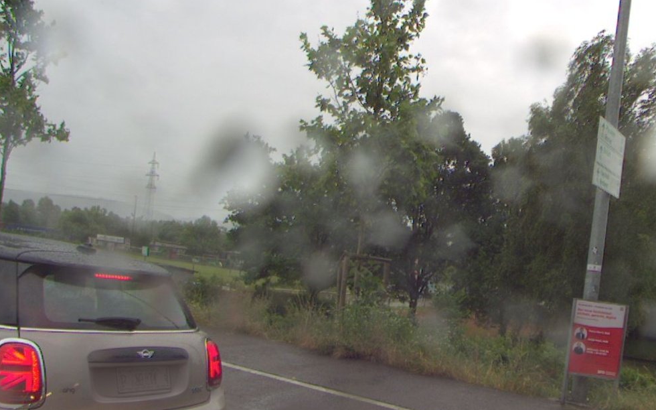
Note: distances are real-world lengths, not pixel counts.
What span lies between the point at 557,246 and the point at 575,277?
2.18m

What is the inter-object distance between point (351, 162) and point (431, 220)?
27125 mm

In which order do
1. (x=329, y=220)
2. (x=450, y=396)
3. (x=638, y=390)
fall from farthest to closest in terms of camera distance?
1. (x=329, y=220)
2. (x=638, y=390)
3. (x=450, y=396)

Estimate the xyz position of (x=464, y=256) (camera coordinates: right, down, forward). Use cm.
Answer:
(988, 347, 4653)

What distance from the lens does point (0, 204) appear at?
59.7ft

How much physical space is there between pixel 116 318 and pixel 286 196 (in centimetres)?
3914

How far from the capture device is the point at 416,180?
1089 centimetres

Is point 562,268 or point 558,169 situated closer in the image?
point 562,268

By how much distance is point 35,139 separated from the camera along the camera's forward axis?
18313 mm

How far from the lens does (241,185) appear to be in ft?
151

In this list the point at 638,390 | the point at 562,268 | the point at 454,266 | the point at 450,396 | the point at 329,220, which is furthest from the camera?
the point at 329,220

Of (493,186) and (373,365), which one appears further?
(493,186)

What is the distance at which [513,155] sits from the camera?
3267 centimetres

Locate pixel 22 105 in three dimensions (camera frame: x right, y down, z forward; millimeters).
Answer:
(-7658, -2364, 18011)

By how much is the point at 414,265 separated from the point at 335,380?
35.0 metres

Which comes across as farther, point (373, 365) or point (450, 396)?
point (373, 365)

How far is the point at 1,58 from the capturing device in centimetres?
1816

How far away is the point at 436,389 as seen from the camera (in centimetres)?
782

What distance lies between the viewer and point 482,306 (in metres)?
40.2

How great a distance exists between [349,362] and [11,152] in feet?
42.7

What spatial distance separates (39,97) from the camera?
60.7 ft

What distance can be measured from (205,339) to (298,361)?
5.00 m

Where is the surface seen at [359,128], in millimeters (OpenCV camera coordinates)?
(496, -1085, 10082)
